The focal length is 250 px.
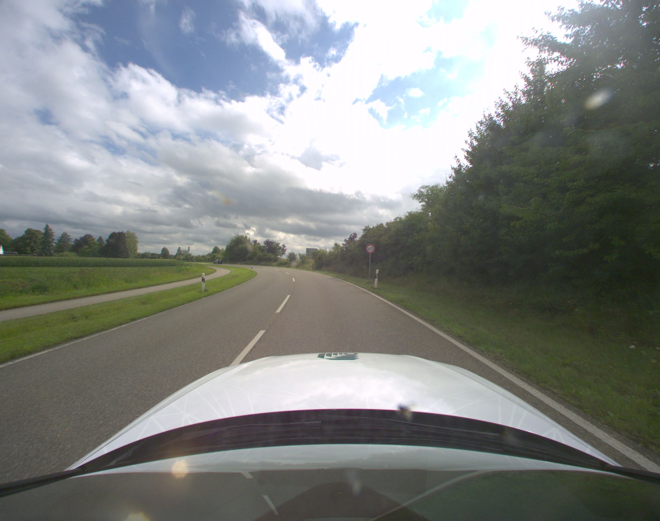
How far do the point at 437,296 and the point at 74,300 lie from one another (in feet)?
53.8

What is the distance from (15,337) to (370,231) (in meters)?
19.9

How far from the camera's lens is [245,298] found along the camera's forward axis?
1074 cm

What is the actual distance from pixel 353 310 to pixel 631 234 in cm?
653

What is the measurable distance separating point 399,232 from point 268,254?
219ft

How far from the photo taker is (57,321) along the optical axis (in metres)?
7.21

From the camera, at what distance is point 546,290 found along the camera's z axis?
795cm

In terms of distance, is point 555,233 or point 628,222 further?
point 555,233

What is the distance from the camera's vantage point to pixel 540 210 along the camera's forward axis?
21.4 ft

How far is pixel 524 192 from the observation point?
25.5 feet

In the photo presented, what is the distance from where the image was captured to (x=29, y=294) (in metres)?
11.7

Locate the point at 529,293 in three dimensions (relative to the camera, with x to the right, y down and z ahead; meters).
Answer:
(6.44, 1.12, 8.15)

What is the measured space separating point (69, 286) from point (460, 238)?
19852 mm

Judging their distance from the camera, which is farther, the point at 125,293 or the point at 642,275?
the point at 125,293

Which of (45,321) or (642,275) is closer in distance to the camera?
(642,275)

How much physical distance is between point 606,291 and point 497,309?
2583 mm

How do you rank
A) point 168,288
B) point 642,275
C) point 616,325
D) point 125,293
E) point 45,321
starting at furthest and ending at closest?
point 168,288 > point 125,293 > point 45,321 > point 642,275 > point 616,325

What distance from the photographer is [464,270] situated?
11935 millimetres

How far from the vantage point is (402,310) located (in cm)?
735

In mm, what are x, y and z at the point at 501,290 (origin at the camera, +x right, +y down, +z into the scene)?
(6242, 1167, 9221)

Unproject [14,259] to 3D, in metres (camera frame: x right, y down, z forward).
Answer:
(-73.36, 0.14, 56.60)

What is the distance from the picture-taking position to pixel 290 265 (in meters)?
60.5

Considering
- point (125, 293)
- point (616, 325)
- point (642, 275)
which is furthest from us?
point (125, 293)
